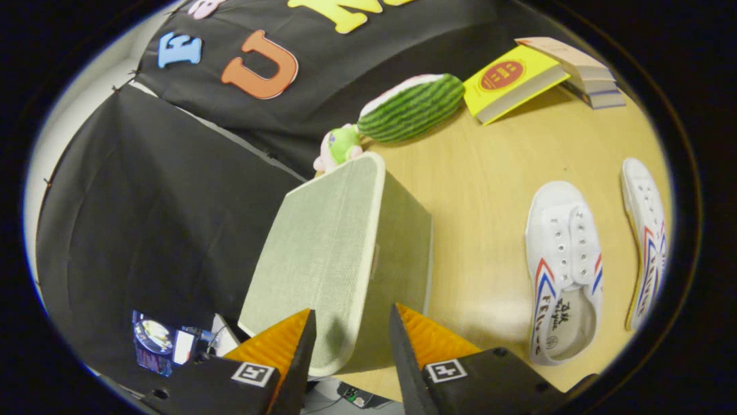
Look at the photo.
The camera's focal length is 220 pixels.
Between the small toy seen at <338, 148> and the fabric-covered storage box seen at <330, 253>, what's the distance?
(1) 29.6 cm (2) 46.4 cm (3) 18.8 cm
2
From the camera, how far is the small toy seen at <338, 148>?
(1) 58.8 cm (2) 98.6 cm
1
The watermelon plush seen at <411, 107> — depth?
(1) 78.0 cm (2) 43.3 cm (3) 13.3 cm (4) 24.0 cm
2
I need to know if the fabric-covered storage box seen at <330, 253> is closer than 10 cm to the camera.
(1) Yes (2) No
2
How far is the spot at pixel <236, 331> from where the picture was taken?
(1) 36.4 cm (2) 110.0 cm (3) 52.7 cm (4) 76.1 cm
4
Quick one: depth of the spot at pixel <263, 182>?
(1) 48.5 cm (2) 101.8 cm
2
